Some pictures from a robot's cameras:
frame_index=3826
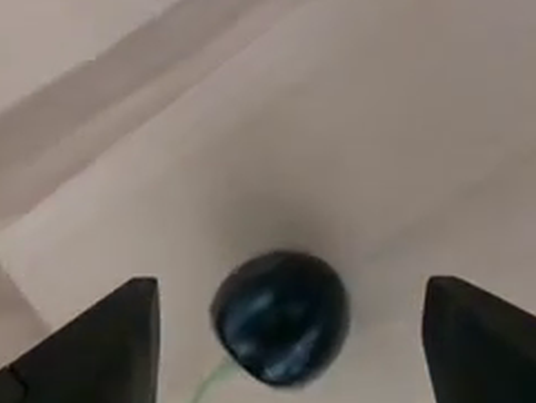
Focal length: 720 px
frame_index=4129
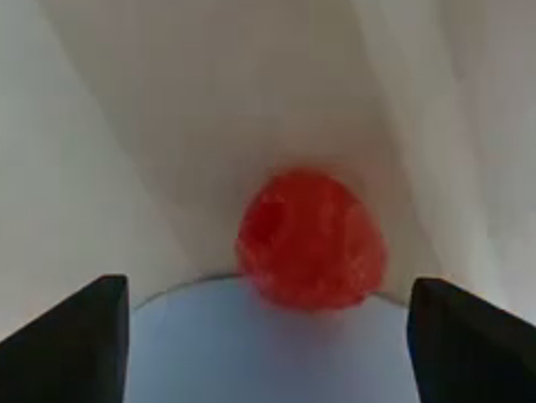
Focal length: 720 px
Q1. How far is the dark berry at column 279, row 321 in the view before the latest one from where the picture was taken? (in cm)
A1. Approx. 13.0 centimetres

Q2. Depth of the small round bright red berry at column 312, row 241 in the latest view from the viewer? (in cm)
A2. Approx. 12.1 centimetres

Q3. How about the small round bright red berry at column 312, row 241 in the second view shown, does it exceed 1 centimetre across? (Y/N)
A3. Y

